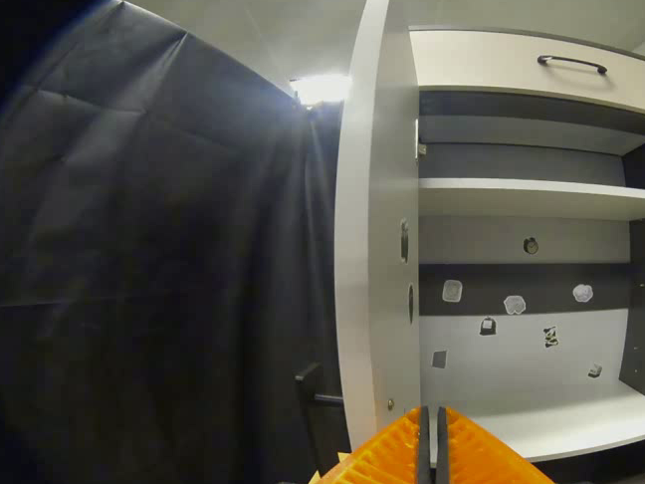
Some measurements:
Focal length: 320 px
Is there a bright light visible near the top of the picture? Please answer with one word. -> Yes
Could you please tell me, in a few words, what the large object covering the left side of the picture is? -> A black sheet-like covering
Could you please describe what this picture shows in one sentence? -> A robot's orange gripper is in front of an open white cabinet with shelves and small patches or stickers inside, next to a large black sheet-like covering.
What is the depth value of the point seen at (555, 196)? Answer in millimeters. -> 328
What's the z-distance of the dark handle seen at (571, 62) from the camera? Answer in millimeters. -> 275
